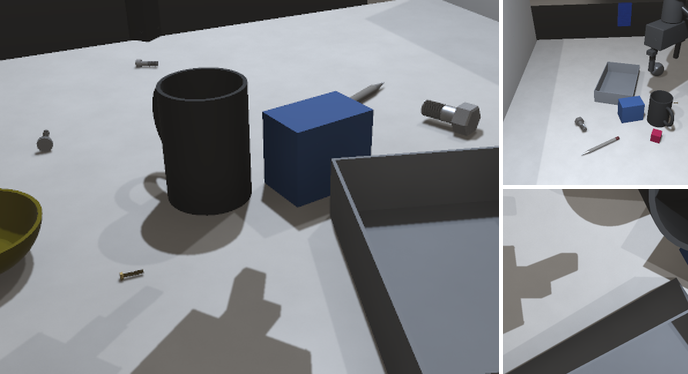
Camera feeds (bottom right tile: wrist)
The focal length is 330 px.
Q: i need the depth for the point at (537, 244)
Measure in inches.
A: 10.8 in
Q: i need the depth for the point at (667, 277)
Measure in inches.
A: 11.5 in
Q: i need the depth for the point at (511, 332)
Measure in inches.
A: 12.6 in
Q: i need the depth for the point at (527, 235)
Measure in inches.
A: 10.6 in
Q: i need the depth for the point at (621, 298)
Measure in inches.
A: 11.9 in
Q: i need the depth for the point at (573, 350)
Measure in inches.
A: 11.9 in
